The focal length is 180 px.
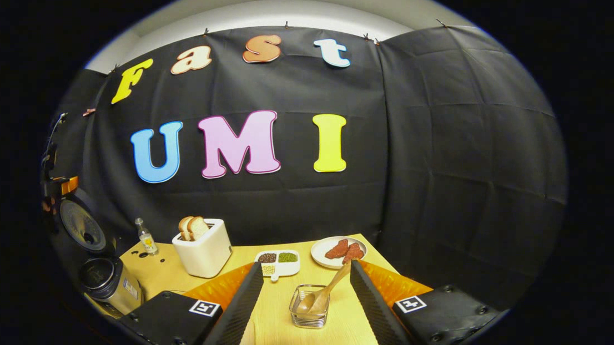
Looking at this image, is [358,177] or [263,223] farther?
[358,177]

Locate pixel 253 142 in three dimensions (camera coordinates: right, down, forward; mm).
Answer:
(-229, -148, 735)

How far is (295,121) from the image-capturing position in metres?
0.78

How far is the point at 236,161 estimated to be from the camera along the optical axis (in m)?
0.72

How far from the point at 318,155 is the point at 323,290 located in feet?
2.13

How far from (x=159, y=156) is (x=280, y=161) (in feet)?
1.93

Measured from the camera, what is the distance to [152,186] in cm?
61.0

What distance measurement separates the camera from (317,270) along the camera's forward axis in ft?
1.55

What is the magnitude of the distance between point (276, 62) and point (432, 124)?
0.86 metres

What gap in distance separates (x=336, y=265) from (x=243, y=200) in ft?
1.62

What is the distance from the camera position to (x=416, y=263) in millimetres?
704

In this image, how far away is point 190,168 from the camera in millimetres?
666

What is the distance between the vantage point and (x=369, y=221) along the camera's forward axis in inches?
36.07

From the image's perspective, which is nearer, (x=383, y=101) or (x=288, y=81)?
(x=288, y=81)

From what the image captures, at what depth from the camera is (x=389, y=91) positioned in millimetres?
906

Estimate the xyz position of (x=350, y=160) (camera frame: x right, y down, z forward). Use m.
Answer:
(0.213, -0.069, 0.865)
